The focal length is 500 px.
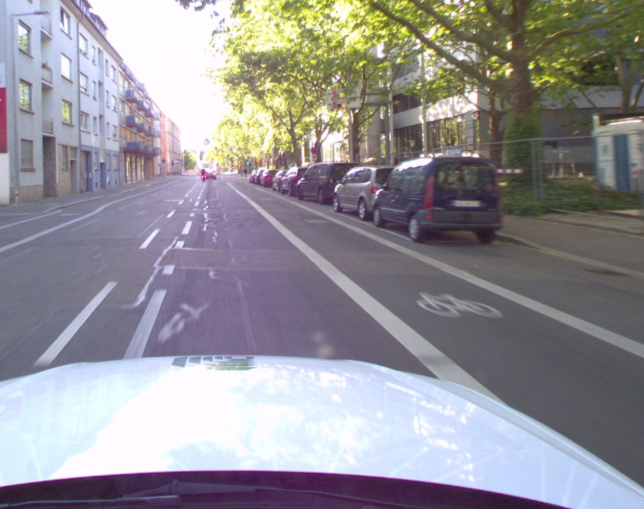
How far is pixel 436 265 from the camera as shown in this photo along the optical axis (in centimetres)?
836

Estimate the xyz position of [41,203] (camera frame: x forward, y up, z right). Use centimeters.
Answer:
(2062, 203, -1264)

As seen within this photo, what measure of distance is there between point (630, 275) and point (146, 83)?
6691cm

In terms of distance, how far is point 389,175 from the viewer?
504 inches

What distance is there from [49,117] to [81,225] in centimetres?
1710

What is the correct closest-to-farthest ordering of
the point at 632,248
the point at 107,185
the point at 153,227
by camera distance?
the point at 632,248 < the point at 153,227 < the point at 107,185

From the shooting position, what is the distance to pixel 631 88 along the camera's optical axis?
3607cm

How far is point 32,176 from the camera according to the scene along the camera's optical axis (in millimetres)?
22527

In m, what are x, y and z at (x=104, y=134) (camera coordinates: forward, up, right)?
(39.03, 9.69, -18.34)

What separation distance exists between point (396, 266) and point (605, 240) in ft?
16.6

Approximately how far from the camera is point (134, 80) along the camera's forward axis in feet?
178

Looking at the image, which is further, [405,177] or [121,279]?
[405,177]

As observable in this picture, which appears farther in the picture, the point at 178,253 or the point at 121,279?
the point at 178,253

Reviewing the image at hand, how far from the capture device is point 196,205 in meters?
19.7

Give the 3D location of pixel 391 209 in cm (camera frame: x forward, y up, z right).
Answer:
(1270, 110, 153)

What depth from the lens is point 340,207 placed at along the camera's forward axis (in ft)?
59.2

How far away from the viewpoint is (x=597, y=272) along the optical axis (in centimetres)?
850

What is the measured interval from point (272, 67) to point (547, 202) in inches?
666

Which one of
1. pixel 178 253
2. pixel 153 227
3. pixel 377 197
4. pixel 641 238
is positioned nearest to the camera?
pixel 178 253

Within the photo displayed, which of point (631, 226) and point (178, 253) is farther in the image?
point (631, 226)

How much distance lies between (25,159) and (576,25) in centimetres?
2350

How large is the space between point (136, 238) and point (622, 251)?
8981 millimetres

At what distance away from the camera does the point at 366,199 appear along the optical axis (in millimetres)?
15397
